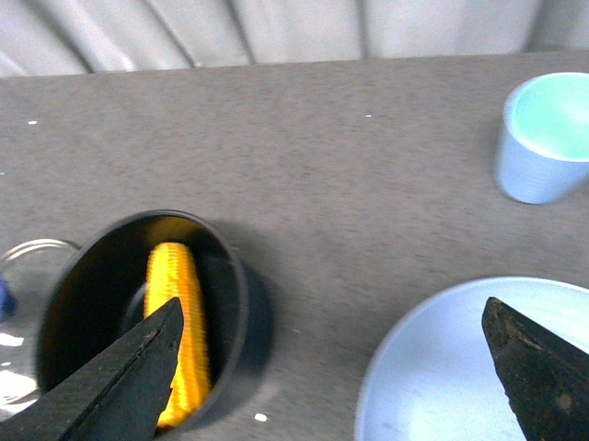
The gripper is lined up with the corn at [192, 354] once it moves 3.5 inches left and 6.4 inches down.
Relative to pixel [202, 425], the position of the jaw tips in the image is higher.
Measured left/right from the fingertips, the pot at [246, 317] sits 1.6 inches left.
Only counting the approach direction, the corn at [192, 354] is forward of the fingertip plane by 4.8 inches.
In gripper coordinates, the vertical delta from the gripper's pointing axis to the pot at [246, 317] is 4.0 inches down.
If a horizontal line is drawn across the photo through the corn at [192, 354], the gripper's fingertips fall above it.
